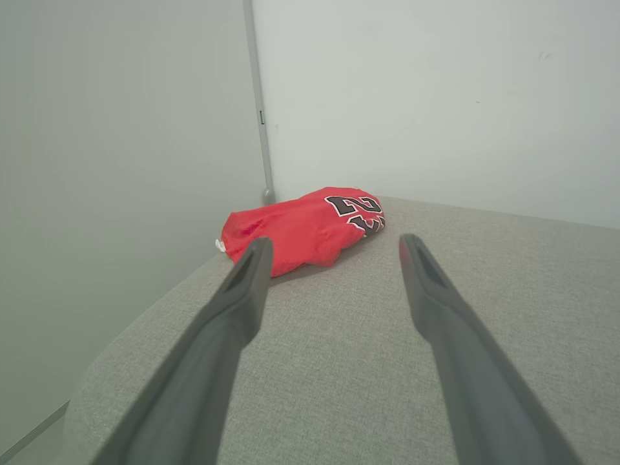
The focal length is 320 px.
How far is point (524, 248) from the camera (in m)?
0.40
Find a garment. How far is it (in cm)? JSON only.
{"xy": [300, 228], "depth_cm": 38.6}
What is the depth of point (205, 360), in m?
0.06
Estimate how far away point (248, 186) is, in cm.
85.3
